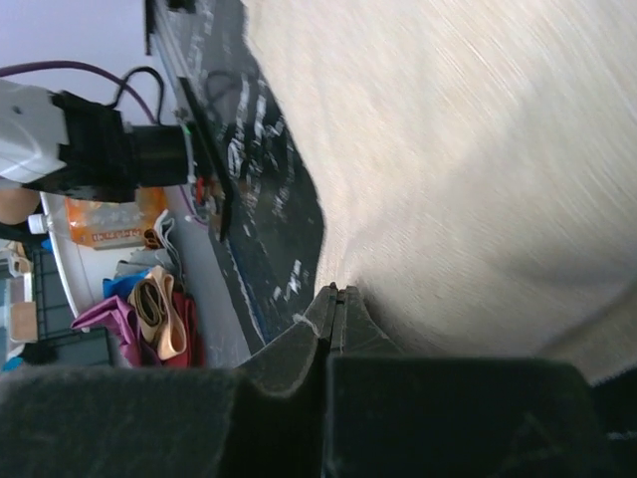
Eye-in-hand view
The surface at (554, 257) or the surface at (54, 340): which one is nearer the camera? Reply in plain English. That would be the surface at (554, 257).
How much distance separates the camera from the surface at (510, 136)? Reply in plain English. Depth: 10.5 cm.
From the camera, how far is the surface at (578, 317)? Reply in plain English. It's 9.9 cm away.
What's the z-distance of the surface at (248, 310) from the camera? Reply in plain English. It's about 39.1 cm away.
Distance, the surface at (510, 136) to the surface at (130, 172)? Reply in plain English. I'd say 38.1 cm.
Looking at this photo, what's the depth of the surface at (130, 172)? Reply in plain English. 41.5 cm.
